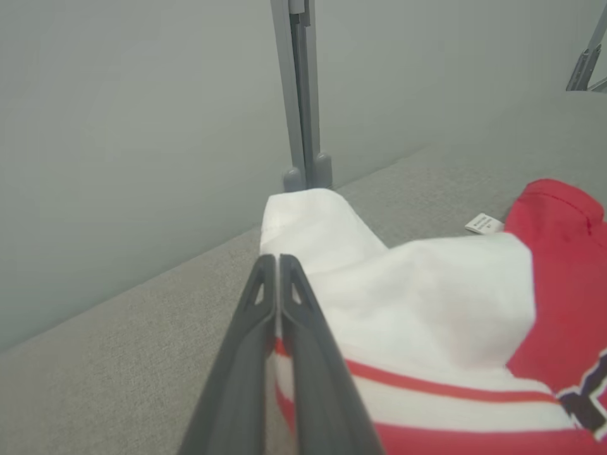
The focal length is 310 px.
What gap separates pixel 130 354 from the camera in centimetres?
21.7

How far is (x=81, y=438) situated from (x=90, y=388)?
0.033 metres

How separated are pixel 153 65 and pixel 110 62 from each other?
0.048 metres

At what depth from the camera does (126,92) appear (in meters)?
0.373

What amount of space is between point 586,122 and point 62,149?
0.699 meters

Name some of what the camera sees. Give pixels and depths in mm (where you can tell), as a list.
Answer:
- small white paper-like tag [482, 223]: 287 mm
- upright grey metal post [301, 95]

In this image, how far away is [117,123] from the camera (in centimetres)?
39.3

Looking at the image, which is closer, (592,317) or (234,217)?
(592,317)

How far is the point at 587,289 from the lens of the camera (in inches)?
8.07

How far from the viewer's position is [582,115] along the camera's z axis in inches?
17.83

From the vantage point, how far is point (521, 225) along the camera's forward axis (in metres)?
0.255

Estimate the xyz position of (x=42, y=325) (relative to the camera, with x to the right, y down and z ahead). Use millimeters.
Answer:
(-436, 163, 475)

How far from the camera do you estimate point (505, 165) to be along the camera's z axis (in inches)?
14.35

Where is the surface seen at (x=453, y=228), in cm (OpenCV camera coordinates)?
(13.5, 0.1, 28.7)

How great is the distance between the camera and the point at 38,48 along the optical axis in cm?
31.7

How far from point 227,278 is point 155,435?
0.127 m

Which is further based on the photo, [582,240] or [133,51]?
[133,51]

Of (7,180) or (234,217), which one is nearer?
(7,180)
